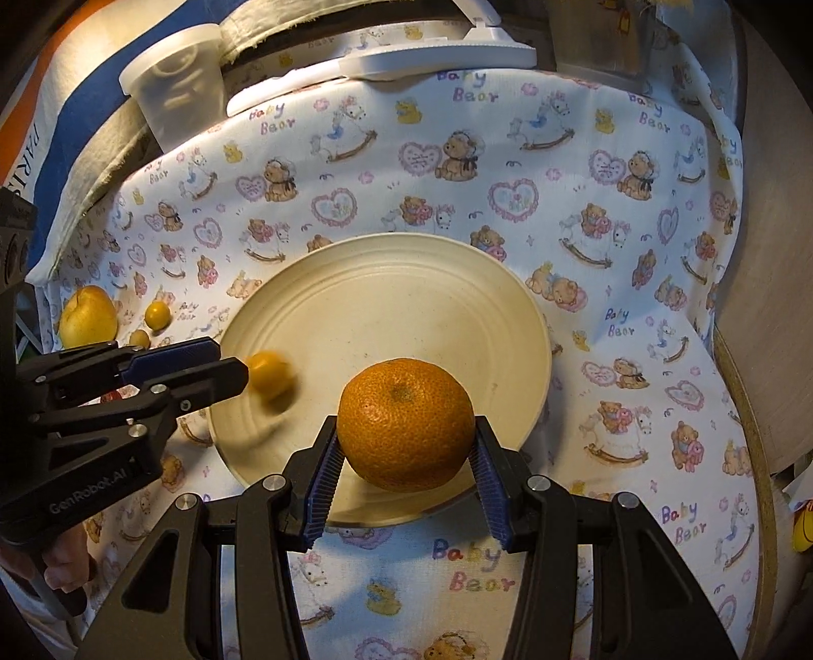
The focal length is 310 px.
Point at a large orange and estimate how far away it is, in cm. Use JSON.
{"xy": [405, 425], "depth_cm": 9.1}
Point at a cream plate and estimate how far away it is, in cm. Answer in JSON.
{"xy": [362, 301], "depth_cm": 21.1}
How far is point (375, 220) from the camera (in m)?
0.220
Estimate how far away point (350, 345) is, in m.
0.187
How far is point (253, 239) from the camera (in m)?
0.238
